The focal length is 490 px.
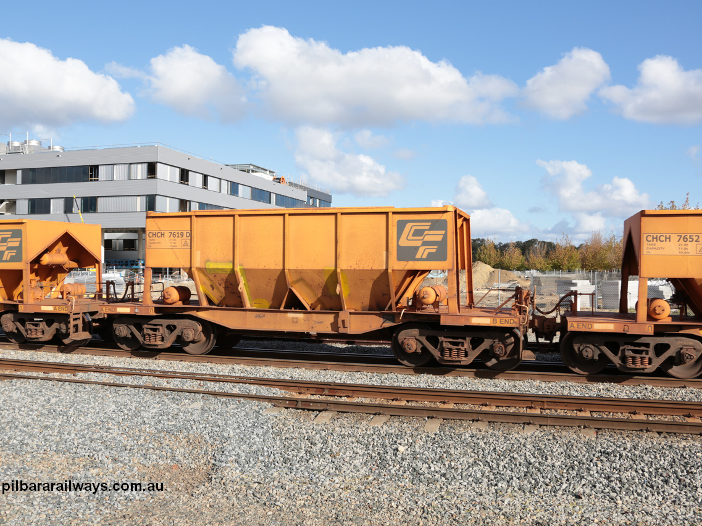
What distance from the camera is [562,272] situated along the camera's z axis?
4361 centimetres

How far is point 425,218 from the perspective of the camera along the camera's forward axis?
33.1 ft

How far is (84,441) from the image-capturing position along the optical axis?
6.37 meters

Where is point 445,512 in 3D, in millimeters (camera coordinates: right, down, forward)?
(912, 2416, 4771)

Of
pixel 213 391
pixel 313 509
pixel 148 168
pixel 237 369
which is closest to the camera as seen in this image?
pixel 313 509

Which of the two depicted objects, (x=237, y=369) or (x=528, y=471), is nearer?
(x=528, y=471)

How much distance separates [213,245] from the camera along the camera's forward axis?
11.4 m

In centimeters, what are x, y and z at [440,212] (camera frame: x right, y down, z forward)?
(182, -103, 1002)

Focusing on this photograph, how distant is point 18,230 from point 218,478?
10.5 m

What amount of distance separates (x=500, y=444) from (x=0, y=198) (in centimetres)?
5928

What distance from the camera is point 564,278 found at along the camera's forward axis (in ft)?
122

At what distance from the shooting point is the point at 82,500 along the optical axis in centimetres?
496

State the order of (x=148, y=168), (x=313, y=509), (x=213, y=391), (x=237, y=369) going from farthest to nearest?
(x=148, y=168) > (x=237, y=369) > (x=213, y=391) > (x=313, y=509)

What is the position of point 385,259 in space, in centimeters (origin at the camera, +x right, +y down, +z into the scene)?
(71, -6, 1019)

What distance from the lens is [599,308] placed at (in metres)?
23.8

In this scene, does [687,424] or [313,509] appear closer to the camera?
[313,509]

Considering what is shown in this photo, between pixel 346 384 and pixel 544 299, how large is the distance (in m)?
23.7

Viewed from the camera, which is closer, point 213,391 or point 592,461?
point 592,461

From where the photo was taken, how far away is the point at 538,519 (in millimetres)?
4650

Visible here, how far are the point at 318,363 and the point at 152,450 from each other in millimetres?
4860

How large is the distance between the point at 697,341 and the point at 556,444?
15.8 ft

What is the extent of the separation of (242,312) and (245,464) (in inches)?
218

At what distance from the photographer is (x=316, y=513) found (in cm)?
481
